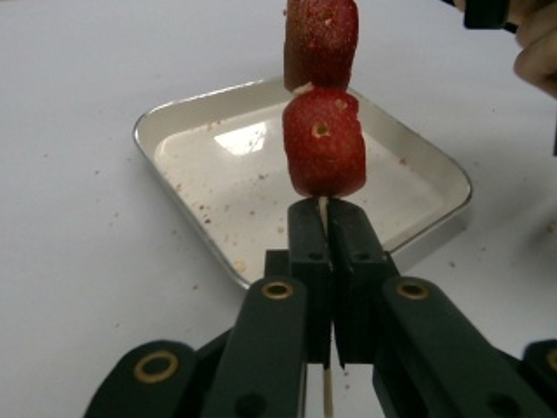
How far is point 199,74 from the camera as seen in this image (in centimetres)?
29.3

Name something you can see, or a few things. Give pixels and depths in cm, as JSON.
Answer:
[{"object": "tray", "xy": [176, 131], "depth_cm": 23.2}]

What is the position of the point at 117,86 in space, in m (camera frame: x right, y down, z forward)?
(-0.114, -0.087, 0.268)

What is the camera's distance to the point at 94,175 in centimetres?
20.5

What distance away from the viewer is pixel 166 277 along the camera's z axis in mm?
166

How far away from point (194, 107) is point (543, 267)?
0.217 meters

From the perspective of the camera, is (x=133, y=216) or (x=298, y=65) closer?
(x=298, y=65)

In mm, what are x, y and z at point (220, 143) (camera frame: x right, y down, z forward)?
(-36, -40, 231)

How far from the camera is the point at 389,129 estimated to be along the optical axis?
0.245 m

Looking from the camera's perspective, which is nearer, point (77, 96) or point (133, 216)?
point (133, 216)

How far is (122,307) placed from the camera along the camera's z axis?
0.154 meters

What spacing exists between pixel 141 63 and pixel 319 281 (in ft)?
0.907

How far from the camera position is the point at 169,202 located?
197 millimetres

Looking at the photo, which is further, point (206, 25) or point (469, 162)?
point (206, 25)

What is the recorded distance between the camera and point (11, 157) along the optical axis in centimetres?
20.7

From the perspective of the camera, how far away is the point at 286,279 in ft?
0.241

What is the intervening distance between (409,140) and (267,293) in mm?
195

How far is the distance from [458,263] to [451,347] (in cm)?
15.1
